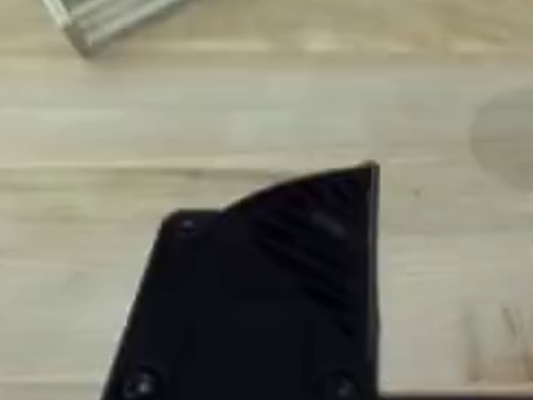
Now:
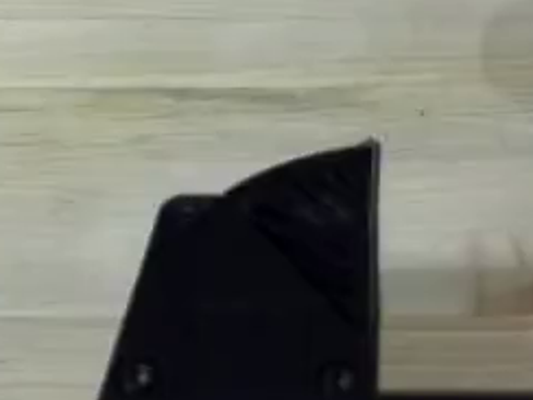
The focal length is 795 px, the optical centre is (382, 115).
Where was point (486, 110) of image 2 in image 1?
[476, 189]
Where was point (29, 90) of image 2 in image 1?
[54, 172]
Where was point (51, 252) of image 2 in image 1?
[64, 321]
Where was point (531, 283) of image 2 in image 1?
[523, 351]
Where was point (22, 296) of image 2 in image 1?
[34, 363]
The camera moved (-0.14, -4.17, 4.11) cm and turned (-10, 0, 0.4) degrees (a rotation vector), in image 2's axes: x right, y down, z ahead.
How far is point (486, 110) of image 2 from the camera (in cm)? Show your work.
Same point in image 1: (476, 189)
Lens distortion: small
Corrected for the turn = (476, 189) rotated by (10, 0, -0.4) degrees = (476, 49)
Shift in y = 49 - 110 = -61 px
Pixels from centre = 49 - 115 = -66 px
Depth = (focal length * move down - pixels from centre * move ahead) / shift = (795 * (-4.17) - (-66) * 4.11) / (-61) = (-3315.15 - (-271.26)) / (-61) = -3043.89 / (-61) = 49.9 cm
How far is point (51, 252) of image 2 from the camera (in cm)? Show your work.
Same point in image 1: (64, 321)
Lens distortion: small
Corrected for the turn = (64, 321) rotated by (10, 0, -0.4) degrees = (74, 180)
Shift in y = 180 - 252 = -72 px
Pixels from centre = 180 - 115 = 65 px
Depth = (focal length * move down - pixels from centre * move ahead) / shift = (795 * (-4.17) - 65 * 4.11) / (-72) = (-3315.15 - 267.15) / (-72) = -3582.3 / (-72) = 49.8 cm
